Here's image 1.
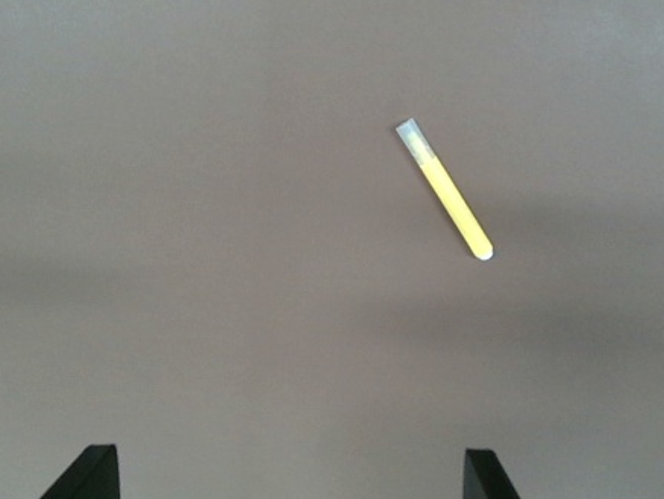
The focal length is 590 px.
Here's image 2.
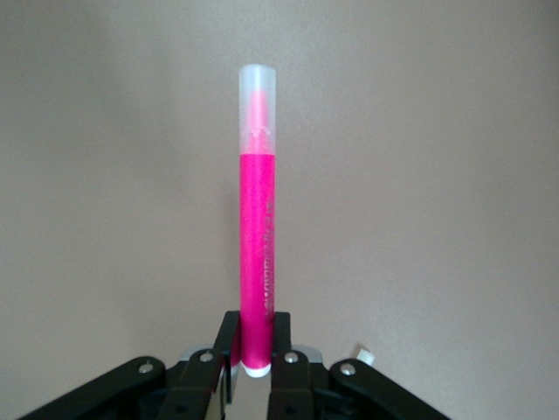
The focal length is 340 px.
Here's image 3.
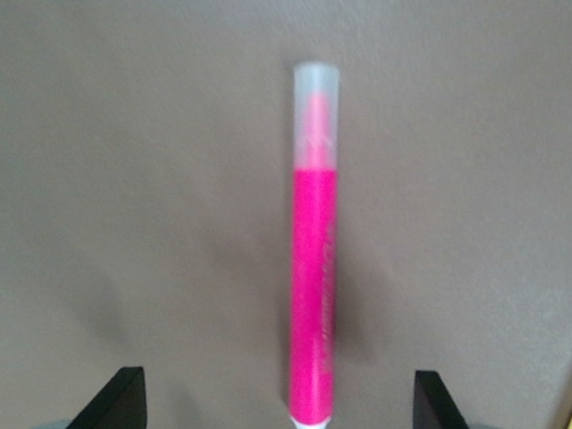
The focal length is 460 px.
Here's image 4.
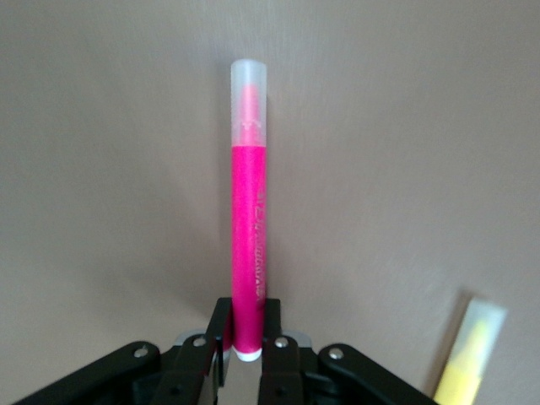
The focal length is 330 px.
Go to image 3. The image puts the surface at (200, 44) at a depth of 17 cm.
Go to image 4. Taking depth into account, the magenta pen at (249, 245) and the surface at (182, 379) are 6 cm apart.
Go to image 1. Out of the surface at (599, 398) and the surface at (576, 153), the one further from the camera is the surface at (599, 398).
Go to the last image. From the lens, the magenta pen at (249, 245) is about 14 cm away.
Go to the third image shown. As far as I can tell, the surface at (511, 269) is 17 cm from the camera.
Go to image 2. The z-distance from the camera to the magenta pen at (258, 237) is 14 cm.
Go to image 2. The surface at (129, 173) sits 31 cm from the camera.
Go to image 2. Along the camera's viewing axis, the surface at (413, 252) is 34 cm out.
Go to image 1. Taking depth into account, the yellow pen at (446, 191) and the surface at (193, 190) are 20 cm apart.
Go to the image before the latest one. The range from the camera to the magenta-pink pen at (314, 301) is 16 cm.
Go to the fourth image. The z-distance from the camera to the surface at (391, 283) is 16 cm.
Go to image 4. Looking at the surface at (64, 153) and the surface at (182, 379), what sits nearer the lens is the surface at (182, 379).
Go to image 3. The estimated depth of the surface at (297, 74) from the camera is 16 cm.
